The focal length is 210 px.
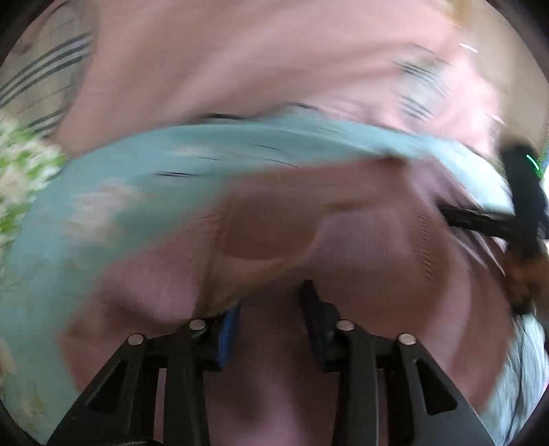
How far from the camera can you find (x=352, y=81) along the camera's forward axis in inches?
9.14

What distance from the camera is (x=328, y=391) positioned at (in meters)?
0.08

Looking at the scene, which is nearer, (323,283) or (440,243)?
(323,283)

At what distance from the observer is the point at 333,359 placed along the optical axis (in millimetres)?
63

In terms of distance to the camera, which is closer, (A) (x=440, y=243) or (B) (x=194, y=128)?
(A) (x=440, y=243)

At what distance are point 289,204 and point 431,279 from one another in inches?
5.00

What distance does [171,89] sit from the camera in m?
0.18

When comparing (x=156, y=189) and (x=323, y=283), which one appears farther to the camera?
(x=156, y=189)

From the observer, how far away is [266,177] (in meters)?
0.15

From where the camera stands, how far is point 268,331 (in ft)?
0.34

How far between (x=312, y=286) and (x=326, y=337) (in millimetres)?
38

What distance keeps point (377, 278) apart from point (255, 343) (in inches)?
3.42

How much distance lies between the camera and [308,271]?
119 mm

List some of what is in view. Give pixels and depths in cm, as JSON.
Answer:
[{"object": "mauve knitted garment", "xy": [360, 233], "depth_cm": 13.4}, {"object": "pink bedspread", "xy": [275, 69], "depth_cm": 19.6}, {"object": "light blue floral cloth", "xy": [120, 192], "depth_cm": 14.0}]

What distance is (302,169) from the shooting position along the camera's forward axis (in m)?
0.17

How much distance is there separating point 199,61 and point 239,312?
0.781ft

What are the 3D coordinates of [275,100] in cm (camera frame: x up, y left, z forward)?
(16.6, -0.6, 23.2)

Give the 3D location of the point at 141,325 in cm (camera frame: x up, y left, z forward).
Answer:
(-5.0, 6.8, 9.0)
